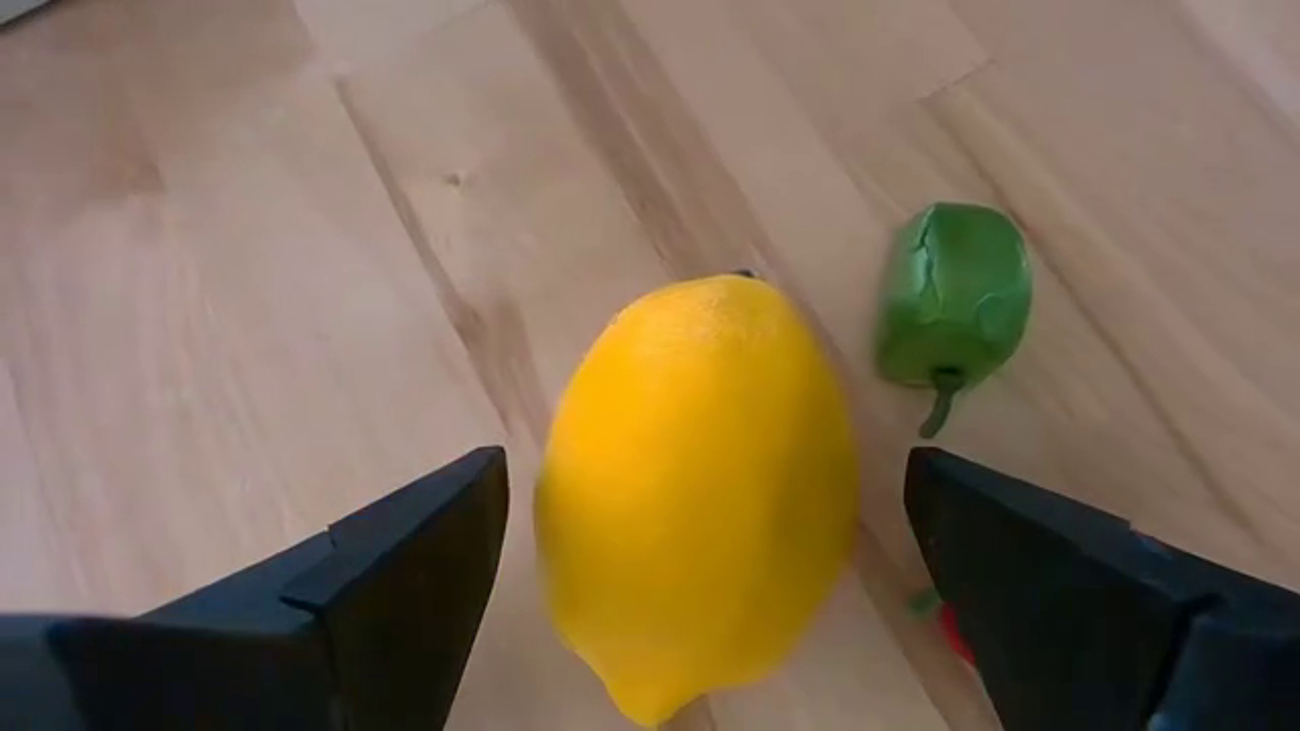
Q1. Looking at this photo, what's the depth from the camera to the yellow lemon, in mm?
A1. 85 mm

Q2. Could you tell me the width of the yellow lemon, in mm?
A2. 49 mm

